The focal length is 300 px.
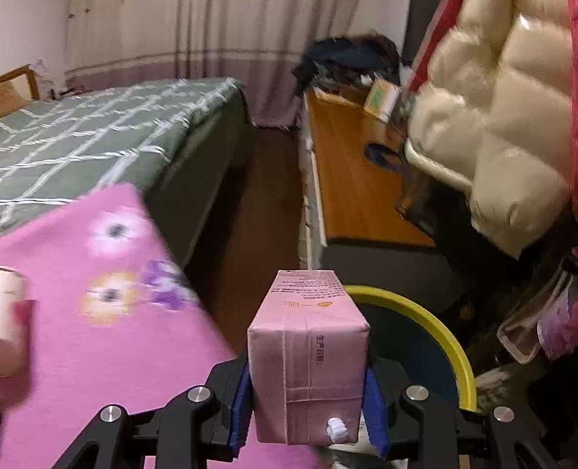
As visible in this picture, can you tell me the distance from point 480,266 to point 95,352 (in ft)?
1.77

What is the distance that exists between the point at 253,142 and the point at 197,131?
1519 mm

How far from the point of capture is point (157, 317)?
0.23m

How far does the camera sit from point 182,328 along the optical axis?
22.1 cm

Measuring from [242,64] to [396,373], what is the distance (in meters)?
2.95

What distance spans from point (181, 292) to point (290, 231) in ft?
4.70

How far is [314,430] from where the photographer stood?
0.08 m

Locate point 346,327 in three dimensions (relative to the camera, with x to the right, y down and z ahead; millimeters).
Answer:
(18, 28, 87)

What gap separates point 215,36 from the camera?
2.30 meters

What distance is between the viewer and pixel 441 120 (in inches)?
13.85

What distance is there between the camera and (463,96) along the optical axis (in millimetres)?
319

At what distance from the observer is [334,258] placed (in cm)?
64.8

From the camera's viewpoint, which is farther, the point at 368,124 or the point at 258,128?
the point at 258,128

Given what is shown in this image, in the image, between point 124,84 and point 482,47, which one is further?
point 124,84

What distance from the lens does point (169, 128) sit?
102.0cm

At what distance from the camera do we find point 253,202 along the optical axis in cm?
187.2

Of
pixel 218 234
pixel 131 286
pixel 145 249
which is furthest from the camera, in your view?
pixel 218 234

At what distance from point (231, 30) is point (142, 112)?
1663mm

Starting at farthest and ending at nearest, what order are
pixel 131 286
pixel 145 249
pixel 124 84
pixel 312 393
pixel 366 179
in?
pixel 124 84, pixel 366 179, pixel 145 249, pixel 131 286, pixel 312 393

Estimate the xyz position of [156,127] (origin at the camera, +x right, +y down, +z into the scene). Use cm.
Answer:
(-52.3, -43.5, 104.3)

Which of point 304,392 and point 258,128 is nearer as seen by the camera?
point 304,392

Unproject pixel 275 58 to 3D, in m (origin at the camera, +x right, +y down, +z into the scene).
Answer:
(-0.145, -1.664, 2.439)

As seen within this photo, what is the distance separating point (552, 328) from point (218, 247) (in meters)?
1.45
